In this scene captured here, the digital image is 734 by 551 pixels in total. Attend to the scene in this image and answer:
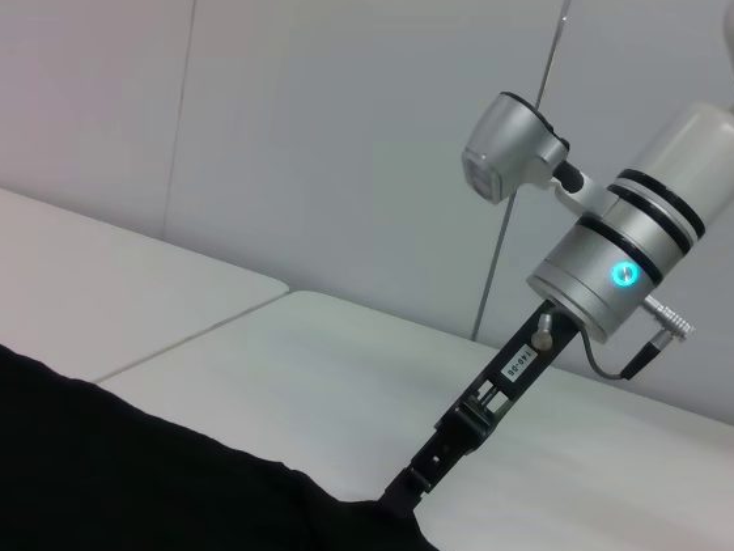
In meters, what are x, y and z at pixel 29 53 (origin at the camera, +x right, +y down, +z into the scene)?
(-0.397, -0.262, 0.952)

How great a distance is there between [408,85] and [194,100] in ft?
0.82

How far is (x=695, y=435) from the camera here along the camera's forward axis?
0.72 m

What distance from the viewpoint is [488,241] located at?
0.83 metres

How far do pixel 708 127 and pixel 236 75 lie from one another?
0.56 meters

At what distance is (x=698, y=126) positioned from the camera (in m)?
0.45

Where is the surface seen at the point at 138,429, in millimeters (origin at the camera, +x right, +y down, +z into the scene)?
(-143, 97, 499)

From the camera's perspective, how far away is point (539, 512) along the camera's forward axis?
0.53 metres

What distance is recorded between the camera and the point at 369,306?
88.2cm

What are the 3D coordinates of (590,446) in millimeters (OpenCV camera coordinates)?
(181, 139, 647)

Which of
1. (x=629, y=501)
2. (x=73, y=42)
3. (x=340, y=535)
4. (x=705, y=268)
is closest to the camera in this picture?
(x=340, y=535)

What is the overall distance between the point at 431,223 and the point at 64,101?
0.46 m

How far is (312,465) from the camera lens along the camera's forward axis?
0.52m

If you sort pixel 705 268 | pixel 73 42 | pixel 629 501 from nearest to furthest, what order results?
pixel 629 501
pixel 705 268
pixel 73 42

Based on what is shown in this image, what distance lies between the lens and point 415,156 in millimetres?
835

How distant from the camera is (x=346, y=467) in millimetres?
525

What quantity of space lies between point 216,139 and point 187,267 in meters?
0.15

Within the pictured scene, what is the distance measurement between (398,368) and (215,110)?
37.9 centimetres

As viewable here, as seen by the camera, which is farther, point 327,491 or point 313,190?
point 313,190

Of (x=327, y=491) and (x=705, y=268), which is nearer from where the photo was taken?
(x=327, y=491)

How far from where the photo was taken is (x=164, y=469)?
46.3 cm

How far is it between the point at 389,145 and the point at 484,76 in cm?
12.0

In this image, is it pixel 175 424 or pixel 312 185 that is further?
pixel 312 185
